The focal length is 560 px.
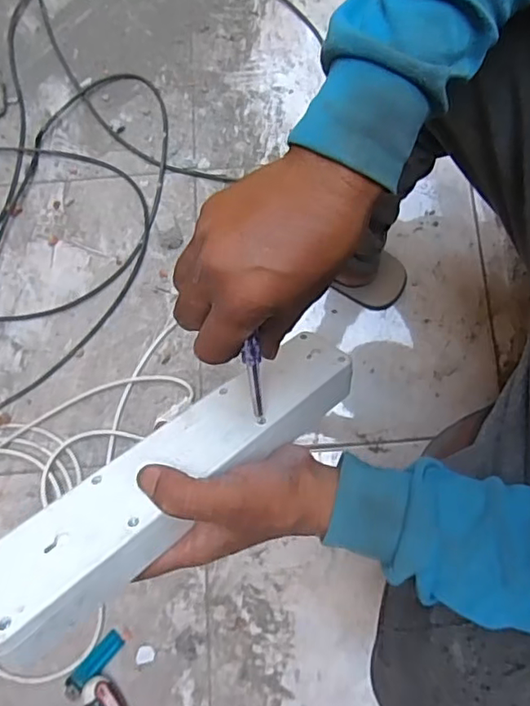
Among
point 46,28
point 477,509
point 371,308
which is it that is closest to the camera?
point 477,509

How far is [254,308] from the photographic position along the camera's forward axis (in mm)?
281

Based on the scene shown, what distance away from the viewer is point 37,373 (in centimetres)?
80.8

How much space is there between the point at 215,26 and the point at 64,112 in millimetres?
262

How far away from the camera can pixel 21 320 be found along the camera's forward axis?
816mm

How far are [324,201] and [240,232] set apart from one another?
0.147ft

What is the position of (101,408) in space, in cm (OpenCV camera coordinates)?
(-21.0, 6.4, 79.2)

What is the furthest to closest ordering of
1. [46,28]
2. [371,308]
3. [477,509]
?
[46,28]
[371,308]
[477,509]

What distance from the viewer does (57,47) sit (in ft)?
2.764

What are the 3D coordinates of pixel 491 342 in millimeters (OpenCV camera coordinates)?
(309, -17, 748)

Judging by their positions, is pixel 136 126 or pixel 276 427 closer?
pixel 276 427

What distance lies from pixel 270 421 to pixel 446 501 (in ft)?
0.412

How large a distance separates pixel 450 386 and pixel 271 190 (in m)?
0.544

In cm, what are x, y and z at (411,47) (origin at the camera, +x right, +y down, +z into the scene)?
(7.1, -15.0, 25.0)

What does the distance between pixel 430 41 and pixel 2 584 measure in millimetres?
352

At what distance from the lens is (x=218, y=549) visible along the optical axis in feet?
1.232

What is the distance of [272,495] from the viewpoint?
0.361m

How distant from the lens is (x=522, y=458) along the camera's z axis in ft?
1.447

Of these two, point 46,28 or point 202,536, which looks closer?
point 202,536

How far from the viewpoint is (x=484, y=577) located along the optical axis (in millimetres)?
365

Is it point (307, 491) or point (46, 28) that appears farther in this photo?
point (46, 28)

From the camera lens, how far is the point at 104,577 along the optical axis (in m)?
0.346

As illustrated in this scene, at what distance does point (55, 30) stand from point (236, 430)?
0.777 metres
